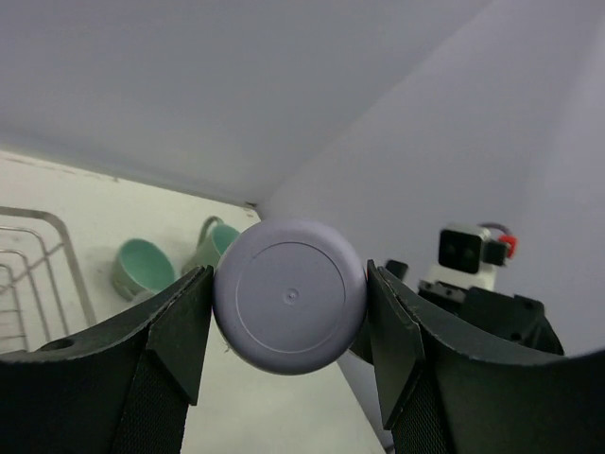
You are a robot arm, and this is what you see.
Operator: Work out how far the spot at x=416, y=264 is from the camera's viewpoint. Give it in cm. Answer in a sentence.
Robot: The camera is 90.6 cm from the spot at x=416, y=264.
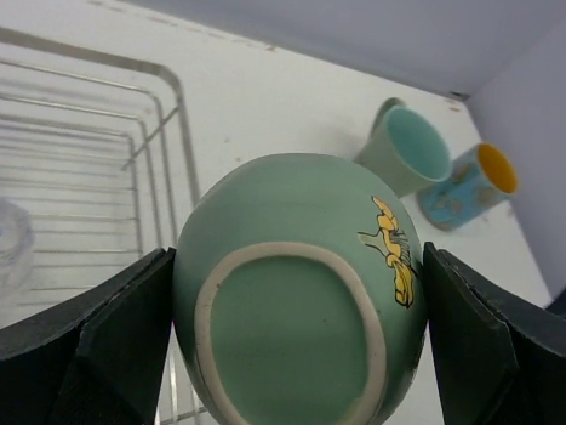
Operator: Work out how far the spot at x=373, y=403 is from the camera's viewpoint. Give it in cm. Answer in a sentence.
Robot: The camera is 10.8 cm from the spot at x=373, y=403.
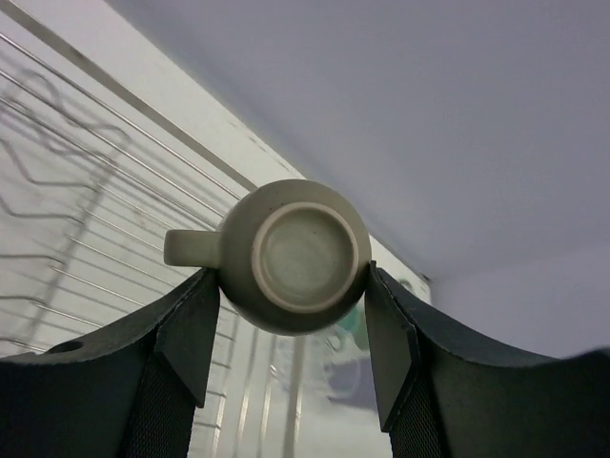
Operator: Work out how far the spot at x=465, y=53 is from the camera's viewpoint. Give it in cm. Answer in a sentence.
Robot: The camera is 48.9 cm from the spot at x=465, y=53.
